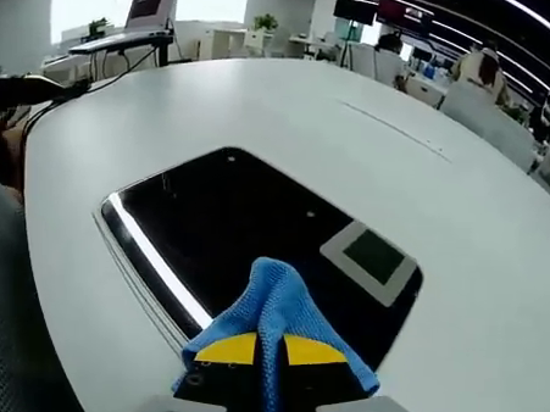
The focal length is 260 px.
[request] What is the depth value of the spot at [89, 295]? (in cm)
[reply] 12.3 centimetres
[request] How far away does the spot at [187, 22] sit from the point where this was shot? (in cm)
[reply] 374.5 centimetres
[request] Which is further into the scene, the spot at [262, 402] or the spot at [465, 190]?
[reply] the spot at [465, 190]
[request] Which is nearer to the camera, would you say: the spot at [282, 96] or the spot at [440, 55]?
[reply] the spot at [282, 96]
